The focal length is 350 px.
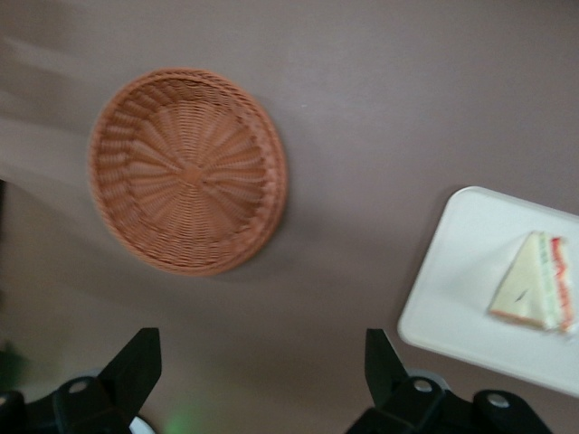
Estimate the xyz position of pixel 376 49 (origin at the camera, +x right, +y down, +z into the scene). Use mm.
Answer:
(118, -239, 484)

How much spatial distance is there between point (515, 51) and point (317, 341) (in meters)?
0.515

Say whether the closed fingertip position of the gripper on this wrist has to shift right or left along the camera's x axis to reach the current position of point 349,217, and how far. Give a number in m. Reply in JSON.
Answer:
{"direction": "right", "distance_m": 0.100}

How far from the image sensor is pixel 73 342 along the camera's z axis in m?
0.642

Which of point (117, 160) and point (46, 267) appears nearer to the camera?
point (117, 160)

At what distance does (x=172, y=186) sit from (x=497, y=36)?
1.658 feet

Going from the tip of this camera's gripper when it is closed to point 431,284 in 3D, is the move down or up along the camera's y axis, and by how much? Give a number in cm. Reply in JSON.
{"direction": "down", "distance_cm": 4.5}

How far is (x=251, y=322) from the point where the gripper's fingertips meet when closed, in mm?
451

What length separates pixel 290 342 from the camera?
0.595 m

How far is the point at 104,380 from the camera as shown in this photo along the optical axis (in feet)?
0.371

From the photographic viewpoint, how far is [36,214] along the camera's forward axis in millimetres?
594

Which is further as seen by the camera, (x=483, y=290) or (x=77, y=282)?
(x=77, y=282)

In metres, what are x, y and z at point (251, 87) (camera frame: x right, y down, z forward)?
(-0.058, -0.196, 0.511)

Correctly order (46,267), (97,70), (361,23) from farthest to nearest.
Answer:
(46,267), (97,70), (361,23)

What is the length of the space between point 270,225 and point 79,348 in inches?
17.85

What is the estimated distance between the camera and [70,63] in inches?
20.97

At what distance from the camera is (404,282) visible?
0.552m

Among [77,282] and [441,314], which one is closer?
[441,314]

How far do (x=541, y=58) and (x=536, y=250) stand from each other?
0.859 feet

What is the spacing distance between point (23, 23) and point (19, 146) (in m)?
0.186

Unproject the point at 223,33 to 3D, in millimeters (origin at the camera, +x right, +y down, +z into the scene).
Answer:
(-99, -269, 500)

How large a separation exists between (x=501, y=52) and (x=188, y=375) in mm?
709

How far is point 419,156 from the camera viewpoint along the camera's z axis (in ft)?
1.670

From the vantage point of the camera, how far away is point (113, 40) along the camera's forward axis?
51.8 centimetres

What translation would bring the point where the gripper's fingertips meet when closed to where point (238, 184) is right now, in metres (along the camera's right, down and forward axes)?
(-0.069, -0.108, 0.368)

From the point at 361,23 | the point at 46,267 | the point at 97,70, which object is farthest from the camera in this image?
the point at 46,267

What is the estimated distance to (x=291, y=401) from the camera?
62.1 cm
